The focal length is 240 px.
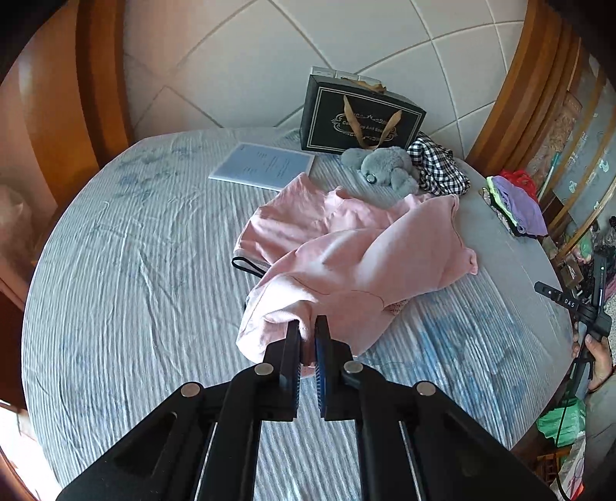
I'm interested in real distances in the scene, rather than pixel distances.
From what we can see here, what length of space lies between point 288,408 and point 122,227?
41.9 centimetres

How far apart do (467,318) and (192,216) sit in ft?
1.63

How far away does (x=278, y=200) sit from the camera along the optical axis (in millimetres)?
387

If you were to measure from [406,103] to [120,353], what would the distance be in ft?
2.33

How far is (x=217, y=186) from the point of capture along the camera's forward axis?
1.343 feet

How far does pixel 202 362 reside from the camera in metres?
0.24

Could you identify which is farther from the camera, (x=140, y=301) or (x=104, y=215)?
(x=104, y=215)

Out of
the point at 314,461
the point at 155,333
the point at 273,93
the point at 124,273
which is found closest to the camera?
the point at 314,461

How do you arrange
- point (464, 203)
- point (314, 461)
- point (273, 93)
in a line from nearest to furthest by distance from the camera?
point (314, 461) → point (464, 203) → point (273, 93)

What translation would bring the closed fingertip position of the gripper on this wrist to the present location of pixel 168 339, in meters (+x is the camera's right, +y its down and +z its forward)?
(-0.167, 0.059, 0.112)

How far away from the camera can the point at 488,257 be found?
0.43m

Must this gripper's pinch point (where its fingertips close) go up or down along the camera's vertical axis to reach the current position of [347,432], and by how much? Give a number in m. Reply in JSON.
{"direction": "down", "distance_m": 0.157}

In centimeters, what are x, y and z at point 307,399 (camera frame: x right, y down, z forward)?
(0.2, 15.3, 23.4)

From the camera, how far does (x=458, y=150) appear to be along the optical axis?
93.7 centimetres

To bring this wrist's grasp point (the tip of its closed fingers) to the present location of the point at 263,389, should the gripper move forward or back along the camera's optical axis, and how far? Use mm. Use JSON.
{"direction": "back", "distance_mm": 58}

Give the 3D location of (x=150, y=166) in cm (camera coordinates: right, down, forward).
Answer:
(-35.3, -21.7, 42.6)

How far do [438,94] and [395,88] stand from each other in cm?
22.1

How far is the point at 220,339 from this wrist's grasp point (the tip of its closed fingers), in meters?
0.17

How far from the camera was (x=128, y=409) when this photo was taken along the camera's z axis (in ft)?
0.58

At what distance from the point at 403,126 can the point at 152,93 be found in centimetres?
78.1

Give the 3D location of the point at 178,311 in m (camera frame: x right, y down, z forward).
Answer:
(-0.162, 0.062, 0.266)

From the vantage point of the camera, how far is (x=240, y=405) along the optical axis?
5.9cm

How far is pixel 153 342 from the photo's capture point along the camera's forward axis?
23.5cm

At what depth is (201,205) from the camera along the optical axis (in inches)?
14.84

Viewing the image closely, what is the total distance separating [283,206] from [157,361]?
292 mm

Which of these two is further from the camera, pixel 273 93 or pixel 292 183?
pixel 273 93

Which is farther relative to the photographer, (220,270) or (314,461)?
(220,270)
